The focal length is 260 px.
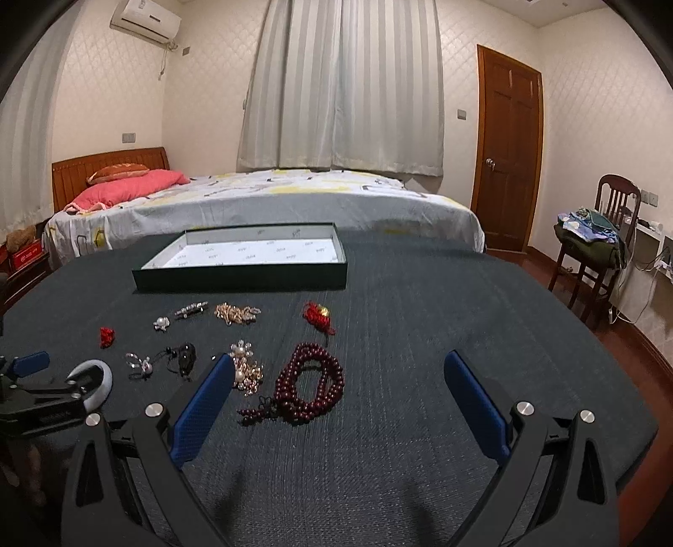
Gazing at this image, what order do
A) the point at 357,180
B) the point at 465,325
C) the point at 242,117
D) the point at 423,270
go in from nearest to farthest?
the point at 465,325 → the point at 423,270 → the point at 357,180 → the point at 242,117

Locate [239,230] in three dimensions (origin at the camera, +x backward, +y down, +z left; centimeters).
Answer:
(-49.2, -10.8, 20.4)

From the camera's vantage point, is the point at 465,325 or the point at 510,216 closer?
the point at 465,325

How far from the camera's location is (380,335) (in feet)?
0.837

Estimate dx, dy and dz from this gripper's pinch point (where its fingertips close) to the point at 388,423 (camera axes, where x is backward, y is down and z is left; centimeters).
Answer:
(-3.3, 6.3, -3.4)

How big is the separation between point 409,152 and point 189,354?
6.808ft

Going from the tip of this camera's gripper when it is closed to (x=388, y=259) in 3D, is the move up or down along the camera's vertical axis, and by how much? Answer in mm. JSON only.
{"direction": "up", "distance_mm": 78}

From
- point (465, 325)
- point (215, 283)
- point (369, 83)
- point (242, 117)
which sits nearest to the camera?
point (465, 325)

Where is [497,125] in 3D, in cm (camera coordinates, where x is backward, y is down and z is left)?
(-168.3, -143.8, -143.8)

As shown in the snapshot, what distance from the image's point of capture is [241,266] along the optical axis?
12.24 inches

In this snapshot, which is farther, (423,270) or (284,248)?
(284,248)

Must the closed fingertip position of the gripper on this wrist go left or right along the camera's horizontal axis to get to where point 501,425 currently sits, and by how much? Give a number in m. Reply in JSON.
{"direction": "right", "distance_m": 0.049}

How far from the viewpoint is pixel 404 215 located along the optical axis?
675 mm

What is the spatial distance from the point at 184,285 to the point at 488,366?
38.5cm

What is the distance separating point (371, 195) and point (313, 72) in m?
1.690

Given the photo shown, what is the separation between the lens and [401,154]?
1819 mm

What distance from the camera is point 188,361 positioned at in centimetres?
19.4

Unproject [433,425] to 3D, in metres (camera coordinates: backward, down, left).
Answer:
(-0.159, 0.103, -0.069)

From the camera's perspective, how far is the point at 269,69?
4.925 feet

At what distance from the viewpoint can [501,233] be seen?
85.13 inches

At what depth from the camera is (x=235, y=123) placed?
1.768 metres

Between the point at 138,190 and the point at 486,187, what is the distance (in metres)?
2.682

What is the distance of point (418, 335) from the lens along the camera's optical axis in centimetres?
25.5

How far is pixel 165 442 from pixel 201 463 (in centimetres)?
10.4

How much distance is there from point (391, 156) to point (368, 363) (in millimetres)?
1972

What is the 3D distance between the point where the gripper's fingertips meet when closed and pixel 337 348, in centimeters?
11.0
